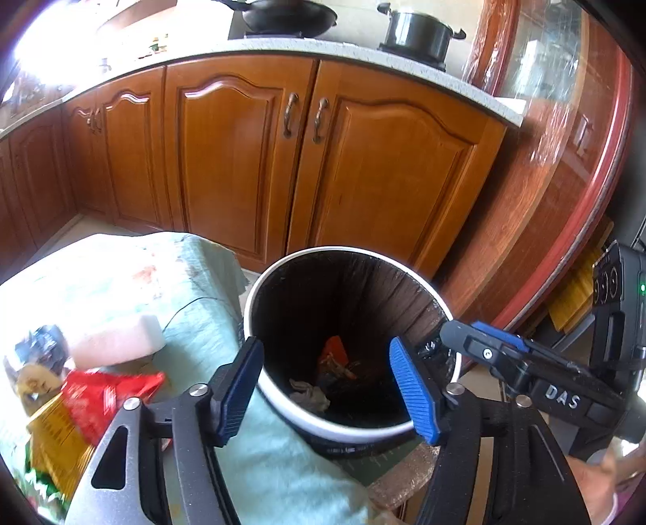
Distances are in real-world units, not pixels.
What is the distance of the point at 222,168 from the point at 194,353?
520 mm

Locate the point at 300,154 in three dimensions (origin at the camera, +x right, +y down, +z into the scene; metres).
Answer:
(-0.061, -0.289, 0.541)

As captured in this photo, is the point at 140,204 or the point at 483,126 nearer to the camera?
the point at 483,126

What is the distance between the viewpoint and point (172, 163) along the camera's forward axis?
556mm

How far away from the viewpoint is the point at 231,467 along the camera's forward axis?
0.122 m

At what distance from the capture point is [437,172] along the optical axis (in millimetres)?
528

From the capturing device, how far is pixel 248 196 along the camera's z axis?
0.591m

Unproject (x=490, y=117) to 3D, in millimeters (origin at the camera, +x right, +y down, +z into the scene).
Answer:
(379, -369, 397)

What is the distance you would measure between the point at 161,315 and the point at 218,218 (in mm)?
523

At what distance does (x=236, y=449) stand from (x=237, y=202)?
59.1 cm

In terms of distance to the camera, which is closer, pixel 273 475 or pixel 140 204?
pixel 273 475

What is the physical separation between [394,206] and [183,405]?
2.066 ft

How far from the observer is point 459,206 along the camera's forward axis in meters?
0.568

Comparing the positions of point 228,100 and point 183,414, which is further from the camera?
point 228,100

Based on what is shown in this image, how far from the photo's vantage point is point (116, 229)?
78.0 centimetres

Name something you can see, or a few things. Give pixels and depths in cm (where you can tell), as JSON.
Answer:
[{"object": "orange wrapper", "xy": [332, 355]}, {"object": "pot", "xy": [420, 32]}, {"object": "wok", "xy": [289, 15]}, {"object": "yellow packet", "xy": [56, 435]}, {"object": "pink-white sponge", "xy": [117, 339]}, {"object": "pale green cloth", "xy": [120, 275], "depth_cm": 21.3}]

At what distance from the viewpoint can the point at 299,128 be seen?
48.2 cm

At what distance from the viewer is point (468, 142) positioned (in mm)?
458
